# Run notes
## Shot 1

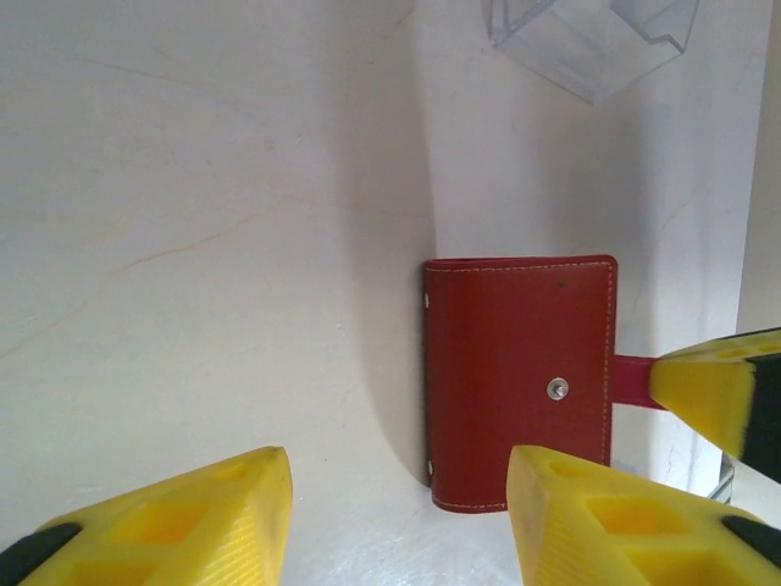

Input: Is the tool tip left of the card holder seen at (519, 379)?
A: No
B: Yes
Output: B: Yes
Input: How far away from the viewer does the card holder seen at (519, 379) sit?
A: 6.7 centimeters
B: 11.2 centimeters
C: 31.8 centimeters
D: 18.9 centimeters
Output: D: 18.9 centimeters
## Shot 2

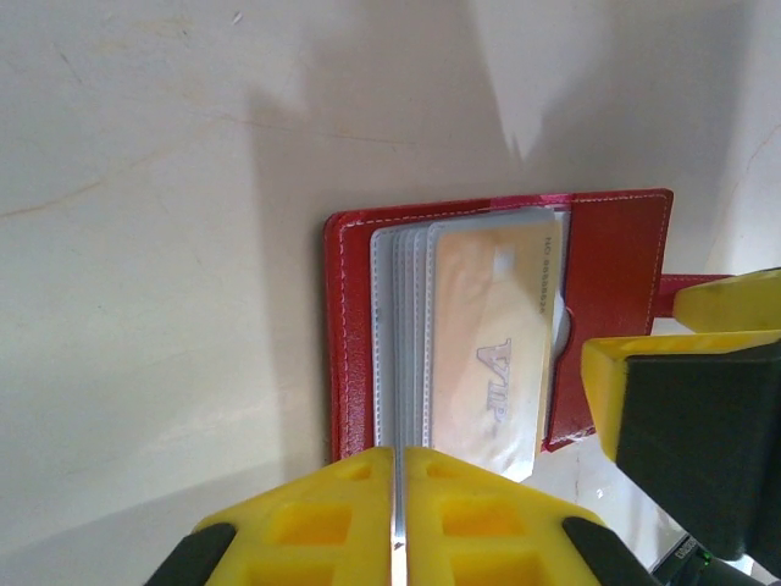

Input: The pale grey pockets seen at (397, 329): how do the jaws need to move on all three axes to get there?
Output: left by 0.0 centimeters, then up by 1.1 centimeters, then forward by 3.6 centimeters
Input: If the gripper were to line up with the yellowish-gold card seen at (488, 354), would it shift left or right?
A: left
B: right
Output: B: right
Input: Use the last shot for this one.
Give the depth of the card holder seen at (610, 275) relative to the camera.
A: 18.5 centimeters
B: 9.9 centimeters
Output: A: 18.5 centimeters
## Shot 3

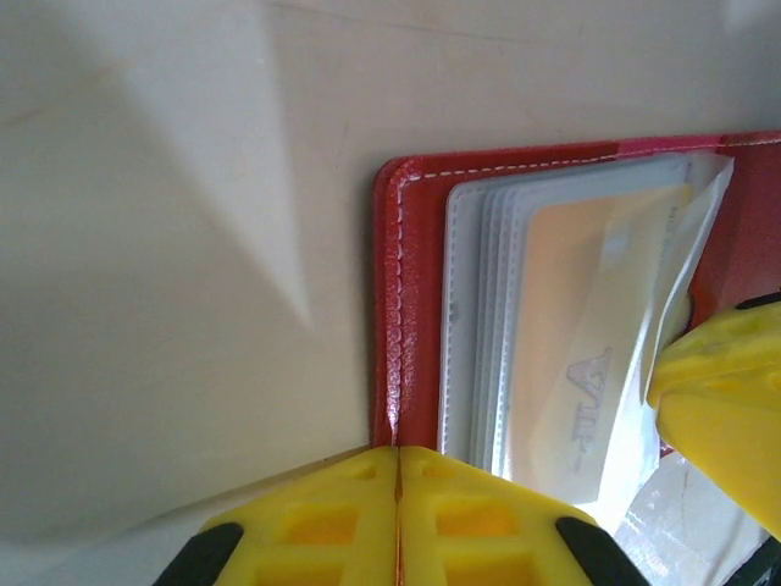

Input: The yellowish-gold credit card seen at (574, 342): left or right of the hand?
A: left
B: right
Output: B: right
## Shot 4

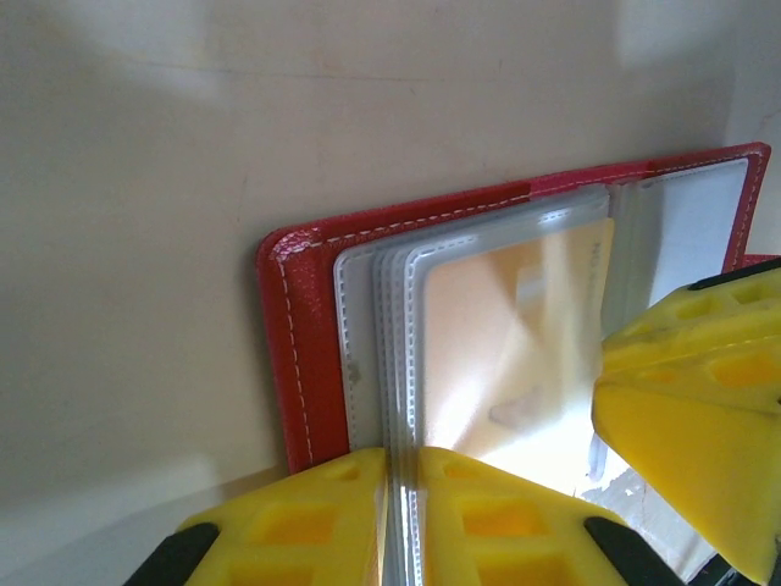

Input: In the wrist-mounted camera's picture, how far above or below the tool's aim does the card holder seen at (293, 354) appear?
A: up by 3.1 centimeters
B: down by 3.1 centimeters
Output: A: up by 3.1 centimeters
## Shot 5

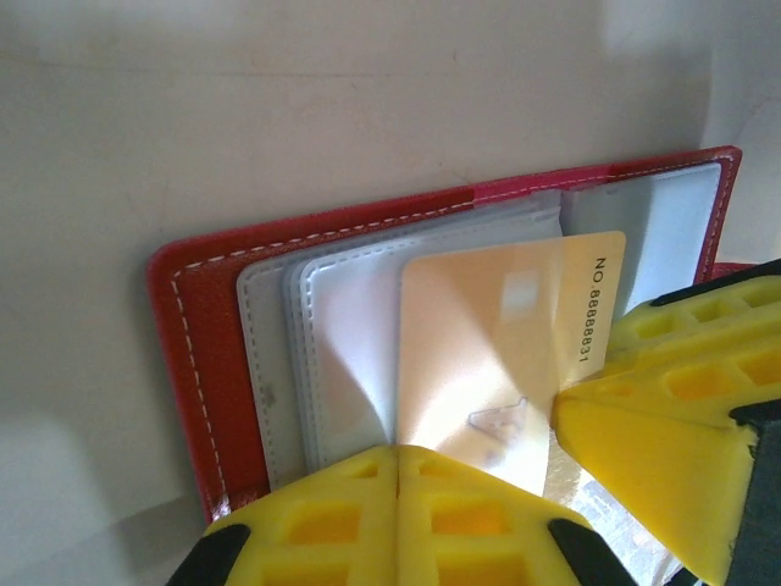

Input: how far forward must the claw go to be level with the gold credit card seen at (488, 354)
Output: 1.2 centimeters
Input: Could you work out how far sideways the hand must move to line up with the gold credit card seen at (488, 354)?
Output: right by 1.8 centimeters
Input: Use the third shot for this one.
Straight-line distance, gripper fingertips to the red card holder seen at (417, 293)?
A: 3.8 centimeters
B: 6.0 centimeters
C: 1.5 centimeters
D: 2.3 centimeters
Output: A: 3.8 centimeters
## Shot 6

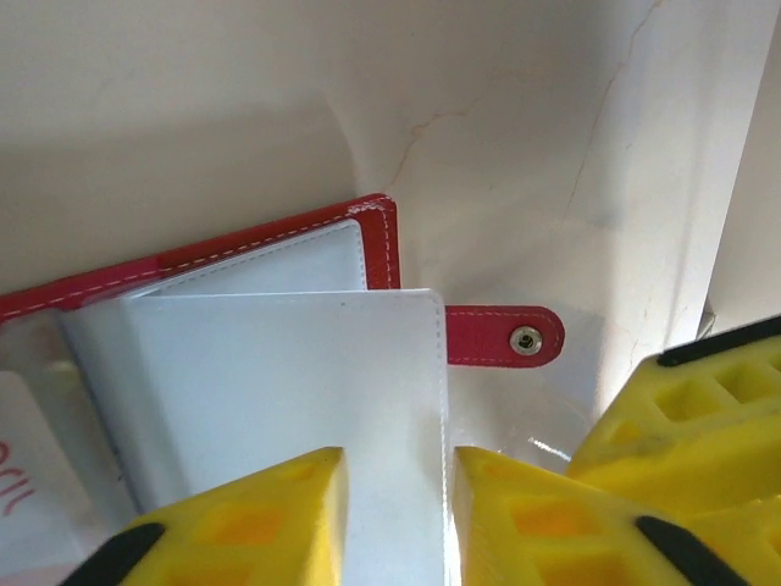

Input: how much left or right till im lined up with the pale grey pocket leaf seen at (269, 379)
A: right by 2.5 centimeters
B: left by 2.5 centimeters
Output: B: left by 2.5 centimeters
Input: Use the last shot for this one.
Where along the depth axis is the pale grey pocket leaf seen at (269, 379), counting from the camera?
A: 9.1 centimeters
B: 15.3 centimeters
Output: A: 9.1 centimeters
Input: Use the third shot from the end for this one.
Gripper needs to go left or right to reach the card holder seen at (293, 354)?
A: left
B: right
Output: A: left
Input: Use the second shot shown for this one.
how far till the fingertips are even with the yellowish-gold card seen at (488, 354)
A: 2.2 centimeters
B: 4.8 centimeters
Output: B: 4.8 centimeters
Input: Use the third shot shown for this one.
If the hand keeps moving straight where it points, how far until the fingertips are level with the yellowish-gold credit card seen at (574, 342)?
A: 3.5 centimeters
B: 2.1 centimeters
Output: B: 2.1 centimeters
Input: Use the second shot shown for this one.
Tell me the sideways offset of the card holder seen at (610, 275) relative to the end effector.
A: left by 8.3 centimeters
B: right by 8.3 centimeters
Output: B: right by 8.3 centimeters
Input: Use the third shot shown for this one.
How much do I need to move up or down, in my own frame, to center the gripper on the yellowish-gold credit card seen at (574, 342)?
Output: up by 1.7 centimeters
